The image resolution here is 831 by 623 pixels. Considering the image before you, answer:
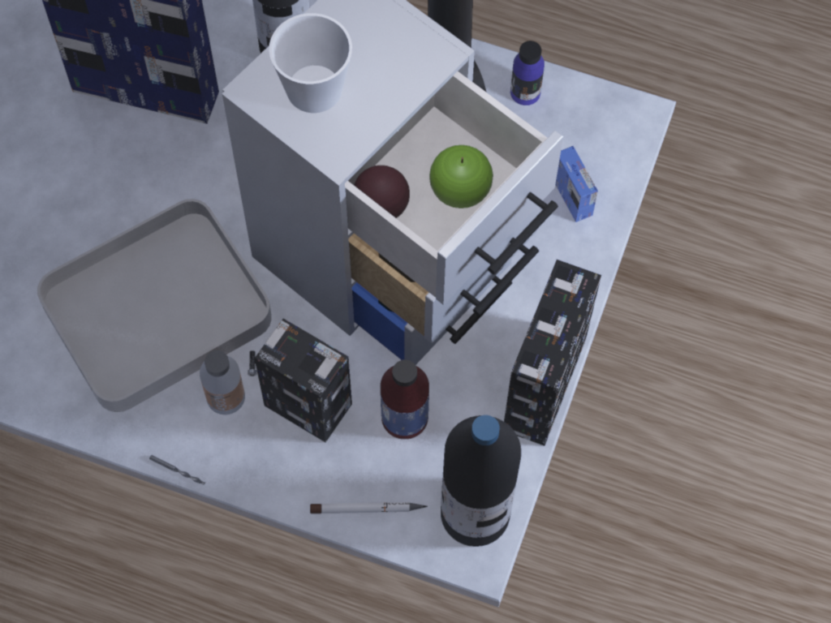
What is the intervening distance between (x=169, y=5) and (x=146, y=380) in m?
0.48

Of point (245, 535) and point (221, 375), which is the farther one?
point (245, 535)

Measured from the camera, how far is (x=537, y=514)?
9.292ft

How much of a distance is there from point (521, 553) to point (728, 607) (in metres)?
0.34

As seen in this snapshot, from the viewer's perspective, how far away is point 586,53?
3189 mm

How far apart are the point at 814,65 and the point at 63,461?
1514mm

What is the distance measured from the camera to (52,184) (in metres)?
2.38

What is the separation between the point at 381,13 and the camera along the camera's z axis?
2000 millimetres

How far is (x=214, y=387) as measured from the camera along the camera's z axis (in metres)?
2.17

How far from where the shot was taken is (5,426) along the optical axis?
2.25 m

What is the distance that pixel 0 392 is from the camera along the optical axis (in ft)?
7.41

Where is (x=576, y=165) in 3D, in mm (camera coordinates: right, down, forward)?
(214, -194, 2315)

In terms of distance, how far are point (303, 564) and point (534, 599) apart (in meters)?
0.37

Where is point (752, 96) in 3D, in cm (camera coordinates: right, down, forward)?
(61.0, -38.8, 315.4)

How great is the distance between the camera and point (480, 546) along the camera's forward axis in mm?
2177

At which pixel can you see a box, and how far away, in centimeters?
(550, 351), 206.6 centimeters

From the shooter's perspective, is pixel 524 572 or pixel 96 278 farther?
pixel 524 572

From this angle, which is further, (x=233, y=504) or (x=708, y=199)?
(x=708, y=199)
